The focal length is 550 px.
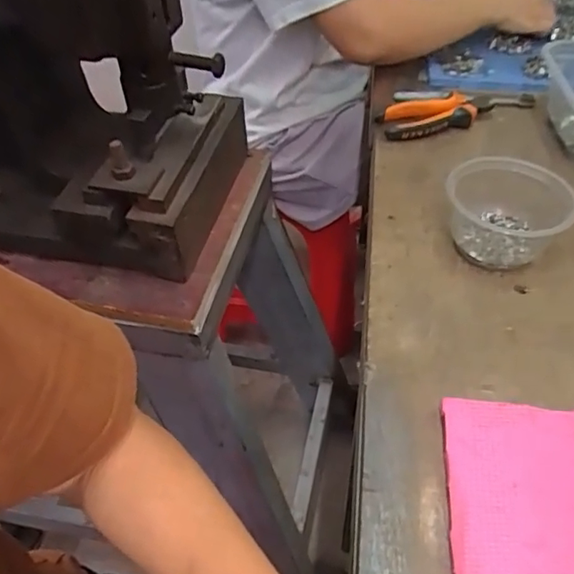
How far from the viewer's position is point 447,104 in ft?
2.199

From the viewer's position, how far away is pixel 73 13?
44.3 cm

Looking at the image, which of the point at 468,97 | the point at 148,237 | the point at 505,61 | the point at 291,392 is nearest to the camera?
the point at 148,237

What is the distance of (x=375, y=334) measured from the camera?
471 mm

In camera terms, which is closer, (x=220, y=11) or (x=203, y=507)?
(x=203, y=507)

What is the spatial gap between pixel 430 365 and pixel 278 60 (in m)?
0.586

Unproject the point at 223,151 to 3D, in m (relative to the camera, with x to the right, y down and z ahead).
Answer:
(-0.071, -0.151, 0.632)

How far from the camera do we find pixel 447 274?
514 millimetres

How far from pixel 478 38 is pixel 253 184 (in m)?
0.409

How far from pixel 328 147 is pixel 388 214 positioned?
39.5 centimetres

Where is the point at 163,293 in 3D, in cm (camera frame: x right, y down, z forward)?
(-12.4, 0.7, 56.2)

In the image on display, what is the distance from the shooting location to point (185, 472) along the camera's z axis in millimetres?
358

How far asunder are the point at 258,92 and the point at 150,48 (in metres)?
0.401

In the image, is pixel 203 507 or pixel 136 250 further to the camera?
pixel 136 250

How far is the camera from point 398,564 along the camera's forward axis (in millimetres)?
339

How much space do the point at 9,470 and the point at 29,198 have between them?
38.0cm

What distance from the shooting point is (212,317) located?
601 mm

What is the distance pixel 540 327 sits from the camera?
0.464m

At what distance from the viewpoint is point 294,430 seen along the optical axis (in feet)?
3.933

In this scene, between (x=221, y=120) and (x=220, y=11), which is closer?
(x=221, y=120)

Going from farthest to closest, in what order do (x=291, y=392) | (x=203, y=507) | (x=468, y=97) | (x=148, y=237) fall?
(x=291, y=392)
(x=468, y=97)
(x=148, y=237)
(x=203, y=507)

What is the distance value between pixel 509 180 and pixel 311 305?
41.8 cm

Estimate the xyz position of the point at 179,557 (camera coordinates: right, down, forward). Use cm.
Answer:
(-6.1, 15.6, 31.2)
